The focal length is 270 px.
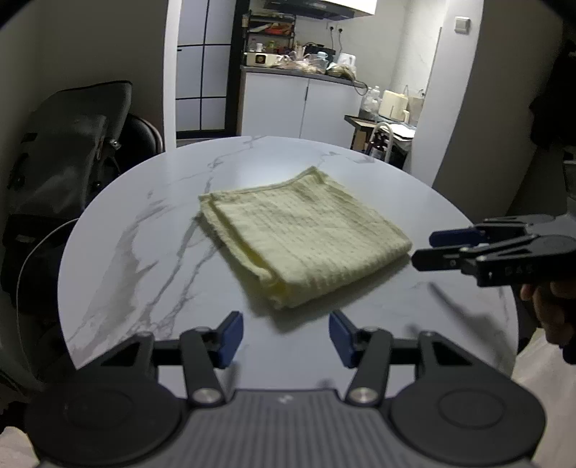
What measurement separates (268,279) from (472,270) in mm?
150

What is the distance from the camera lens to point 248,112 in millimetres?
1852

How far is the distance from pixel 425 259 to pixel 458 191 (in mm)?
1291

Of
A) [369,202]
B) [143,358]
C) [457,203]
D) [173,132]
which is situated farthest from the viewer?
[457,203]

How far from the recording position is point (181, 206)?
288mm

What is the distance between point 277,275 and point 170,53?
890 mm

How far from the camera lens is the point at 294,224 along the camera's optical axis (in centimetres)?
26.7

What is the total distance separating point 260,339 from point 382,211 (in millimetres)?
249

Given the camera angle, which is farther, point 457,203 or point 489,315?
point 457,203

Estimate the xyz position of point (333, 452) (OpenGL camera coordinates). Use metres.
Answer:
(0.009, -0.038, -0.040)

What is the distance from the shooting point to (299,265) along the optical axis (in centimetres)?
20.7

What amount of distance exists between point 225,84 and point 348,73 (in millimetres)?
1132

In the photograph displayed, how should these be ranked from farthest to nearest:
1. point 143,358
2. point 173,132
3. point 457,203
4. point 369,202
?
point 457,203 > point 173,132 > point 369,202 > point 143,358

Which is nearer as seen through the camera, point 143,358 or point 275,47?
point 143,358

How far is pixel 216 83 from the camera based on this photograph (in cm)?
205.7

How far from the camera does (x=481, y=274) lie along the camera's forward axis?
0.455 ft

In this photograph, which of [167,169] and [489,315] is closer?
[489,315]

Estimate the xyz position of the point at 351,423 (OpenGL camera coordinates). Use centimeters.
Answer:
(1.4, -3.7, -4.8)

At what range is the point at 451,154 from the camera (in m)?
1.011

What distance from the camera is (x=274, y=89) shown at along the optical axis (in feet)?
5.772

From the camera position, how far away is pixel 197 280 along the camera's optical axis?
212 millimetres

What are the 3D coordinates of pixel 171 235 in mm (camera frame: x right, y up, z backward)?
(-114, 17, -249)

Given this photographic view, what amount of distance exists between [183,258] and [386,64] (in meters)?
2.926
